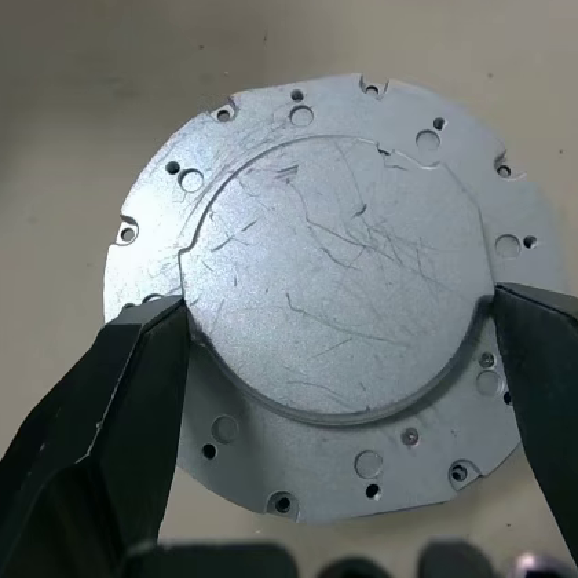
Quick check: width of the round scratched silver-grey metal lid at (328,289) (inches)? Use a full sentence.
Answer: The estimated width of the round scratched silver-grey metal lid at (328,289) is 2.9 in.
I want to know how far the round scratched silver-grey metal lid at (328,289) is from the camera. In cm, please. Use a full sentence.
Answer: The z-distance from the camera to the round scratched silver-grey metal lid at (328,289) is 10.0 cm.
